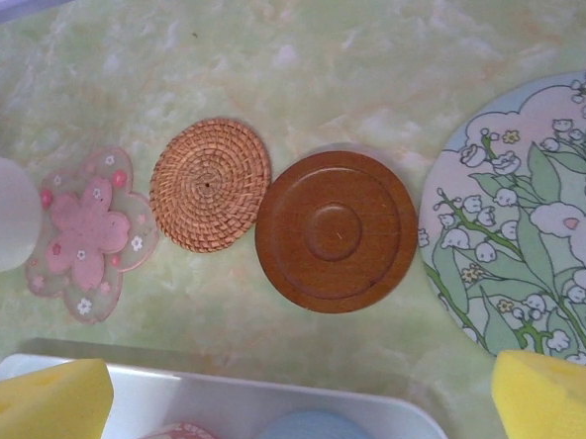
The camera is separated from point (379, 158) by 26.3 cm.
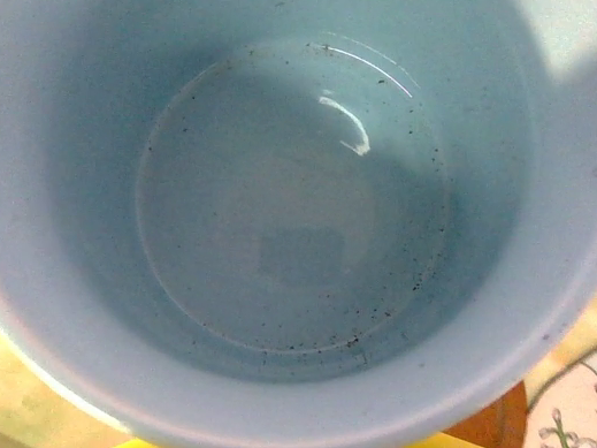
The camera is separated from point (142, 358) by 6.3 cm.
